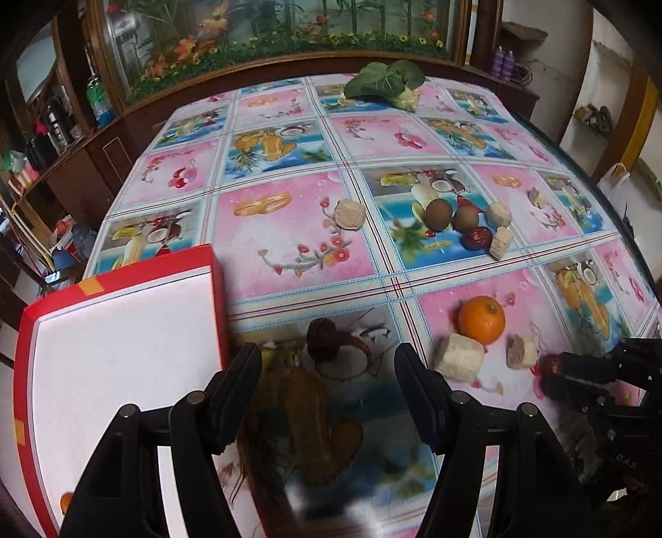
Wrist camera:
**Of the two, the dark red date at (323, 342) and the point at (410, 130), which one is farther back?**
The point at (410, 130)

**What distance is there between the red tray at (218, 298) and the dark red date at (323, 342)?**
Approximately 7 cm

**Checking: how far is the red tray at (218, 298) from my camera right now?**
Approximately 15 cm

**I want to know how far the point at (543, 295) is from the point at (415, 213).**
Approximately 14 cm

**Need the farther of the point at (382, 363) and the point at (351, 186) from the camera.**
The point at (351, 186)

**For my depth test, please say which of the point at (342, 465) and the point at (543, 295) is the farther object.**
The point at (543, 295)

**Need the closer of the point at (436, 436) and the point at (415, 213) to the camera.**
The point at (436, 436)

